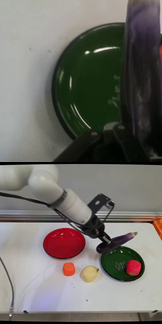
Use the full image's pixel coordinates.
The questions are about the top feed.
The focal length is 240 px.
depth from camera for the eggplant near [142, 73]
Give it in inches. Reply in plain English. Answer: From where the picture was taken, the eggplant near [142, 73] is about 7 in away.
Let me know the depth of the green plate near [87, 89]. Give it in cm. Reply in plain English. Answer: The green plate near [87, 89] is at a depth of 38 cm.
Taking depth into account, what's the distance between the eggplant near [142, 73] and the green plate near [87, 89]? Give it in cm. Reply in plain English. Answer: The vector from the eggplant near [142, 73] to the green plate near [87, 89] has a length of 22 cm.
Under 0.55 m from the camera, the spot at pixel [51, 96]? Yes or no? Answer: Yes
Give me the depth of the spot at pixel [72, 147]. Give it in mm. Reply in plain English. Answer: The spot at pixel [72, 147] lies at roughly 121 mm from the camera.
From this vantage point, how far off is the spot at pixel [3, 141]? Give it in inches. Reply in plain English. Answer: The z-distance from the camera to the spot at pixel [3, 141] is 14 in.
